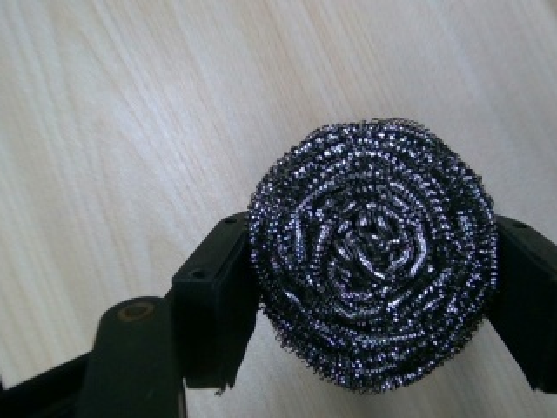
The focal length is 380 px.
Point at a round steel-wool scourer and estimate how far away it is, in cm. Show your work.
Position in the image: (371, 225)
Edge pixels: (362, 122), (386, 389)
Span in the image = √((386 − 362)² + (389 − 122)²) = 268 px
Real span ≈ 5.0 cm
Depth = focal length × real span / span in the image = 380 × 5.0 / 268 = 7.1 cm
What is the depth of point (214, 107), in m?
0.126
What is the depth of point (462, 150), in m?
0.121
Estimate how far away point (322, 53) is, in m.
0.124
